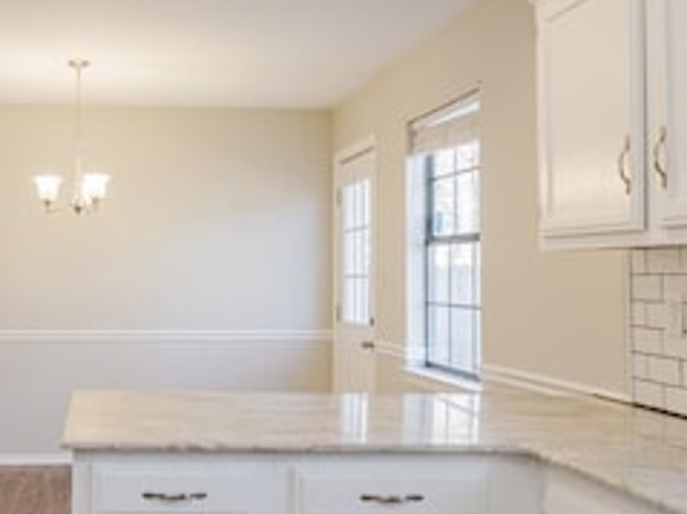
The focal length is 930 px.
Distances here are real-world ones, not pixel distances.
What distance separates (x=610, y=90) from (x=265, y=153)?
4.06 m

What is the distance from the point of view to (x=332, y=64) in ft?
17.0

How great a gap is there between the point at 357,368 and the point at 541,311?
97.0 inches

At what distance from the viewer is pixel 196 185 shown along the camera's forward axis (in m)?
6.28

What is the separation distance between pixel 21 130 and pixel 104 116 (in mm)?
568

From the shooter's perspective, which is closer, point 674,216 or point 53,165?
point 674,216

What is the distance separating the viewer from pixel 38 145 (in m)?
5.98

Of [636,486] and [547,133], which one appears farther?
[547,133]

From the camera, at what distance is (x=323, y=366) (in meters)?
6.50

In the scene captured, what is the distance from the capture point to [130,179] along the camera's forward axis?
6152mm

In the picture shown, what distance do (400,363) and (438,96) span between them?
1.41m

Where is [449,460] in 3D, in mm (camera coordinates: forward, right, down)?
(2328, 242, 494)

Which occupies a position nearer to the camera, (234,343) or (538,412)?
(538,412)

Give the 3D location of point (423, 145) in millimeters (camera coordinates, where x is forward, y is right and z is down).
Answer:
(4908, 377, -565)

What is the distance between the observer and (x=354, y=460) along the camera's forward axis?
226 centimetres

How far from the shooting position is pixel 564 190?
278 cm

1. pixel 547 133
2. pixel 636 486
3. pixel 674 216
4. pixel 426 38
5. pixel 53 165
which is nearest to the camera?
pixel 636 486

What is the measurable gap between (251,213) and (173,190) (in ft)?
1.82

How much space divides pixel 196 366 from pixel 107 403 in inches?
141

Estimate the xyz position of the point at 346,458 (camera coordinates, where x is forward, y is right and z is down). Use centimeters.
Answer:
(226, 0, 48)

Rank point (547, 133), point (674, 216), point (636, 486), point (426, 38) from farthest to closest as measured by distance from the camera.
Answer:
point (426, 38) → point (547, 133) → point (674, 216) → point (636, 486)

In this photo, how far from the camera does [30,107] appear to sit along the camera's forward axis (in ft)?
19.6

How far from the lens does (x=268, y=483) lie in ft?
7.30
